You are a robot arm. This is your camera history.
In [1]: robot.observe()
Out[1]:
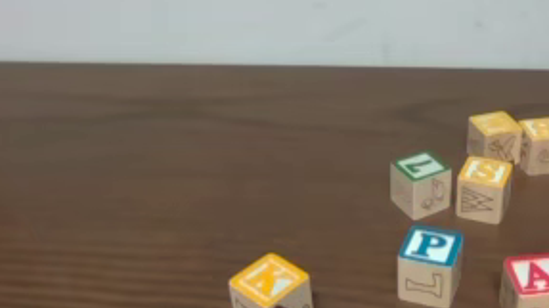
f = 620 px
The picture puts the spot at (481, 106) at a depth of 52 cm.
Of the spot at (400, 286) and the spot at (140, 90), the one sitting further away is the spot at (140, 90).
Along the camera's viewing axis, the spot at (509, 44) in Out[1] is 57 cm out.
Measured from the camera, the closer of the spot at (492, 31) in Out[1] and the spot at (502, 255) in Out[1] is the spot at (502, 255) in Out[1].
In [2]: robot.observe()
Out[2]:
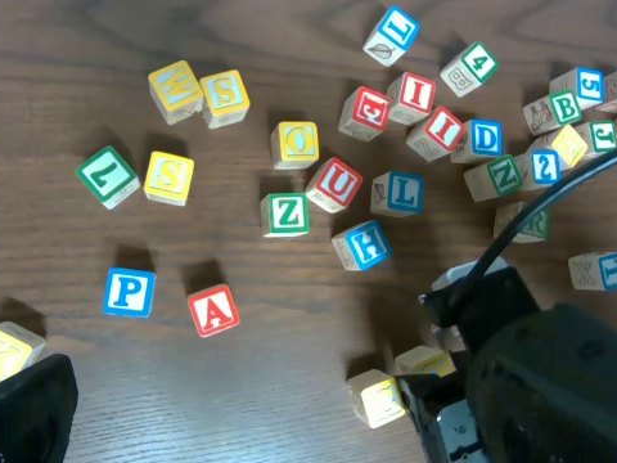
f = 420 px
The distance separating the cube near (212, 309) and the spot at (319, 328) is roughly 10 cm.
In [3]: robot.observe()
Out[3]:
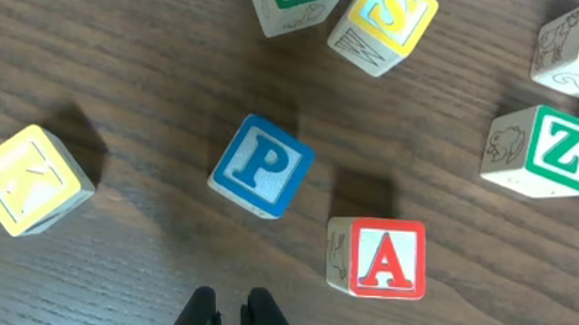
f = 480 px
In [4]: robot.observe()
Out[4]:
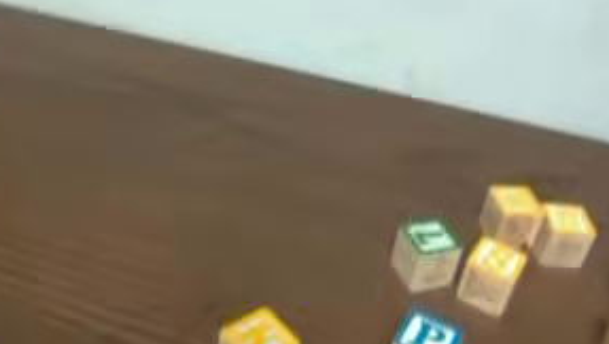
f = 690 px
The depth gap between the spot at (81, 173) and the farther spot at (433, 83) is 14 cm.
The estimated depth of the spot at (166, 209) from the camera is 47 cm.
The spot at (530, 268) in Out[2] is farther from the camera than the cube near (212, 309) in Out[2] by 12 cm.
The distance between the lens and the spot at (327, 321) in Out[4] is 40 cm.
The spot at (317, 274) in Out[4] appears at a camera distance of 43 cm.
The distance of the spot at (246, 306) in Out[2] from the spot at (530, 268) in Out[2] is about 27 cm.
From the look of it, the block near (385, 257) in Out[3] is 19 cm from the camera.
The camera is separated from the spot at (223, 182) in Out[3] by 18 cm.
